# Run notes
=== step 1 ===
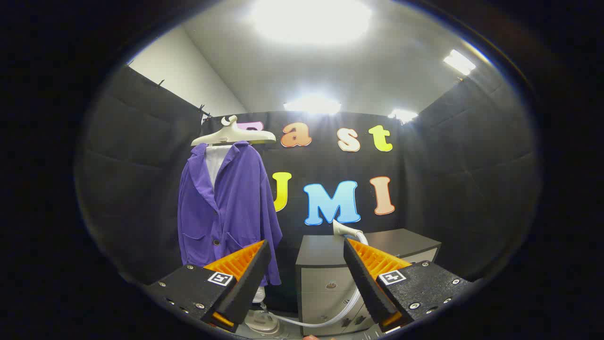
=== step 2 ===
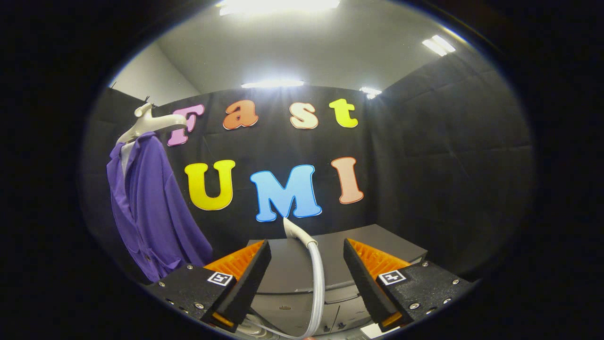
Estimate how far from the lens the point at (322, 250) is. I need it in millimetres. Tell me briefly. Depth: 424 millimetres.
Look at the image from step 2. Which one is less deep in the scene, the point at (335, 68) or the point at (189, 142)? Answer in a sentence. The point at (189, 142) is closer.
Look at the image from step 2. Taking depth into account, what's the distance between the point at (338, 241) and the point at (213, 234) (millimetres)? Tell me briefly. Best guess: 651 millimetres.
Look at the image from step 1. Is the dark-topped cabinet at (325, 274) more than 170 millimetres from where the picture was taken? yes
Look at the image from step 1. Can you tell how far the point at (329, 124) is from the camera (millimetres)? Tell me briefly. Close to 1155 millimetres.
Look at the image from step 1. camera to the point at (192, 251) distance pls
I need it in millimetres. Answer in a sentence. The depth is 372 millimetres.
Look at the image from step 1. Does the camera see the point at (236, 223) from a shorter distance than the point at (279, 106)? yes
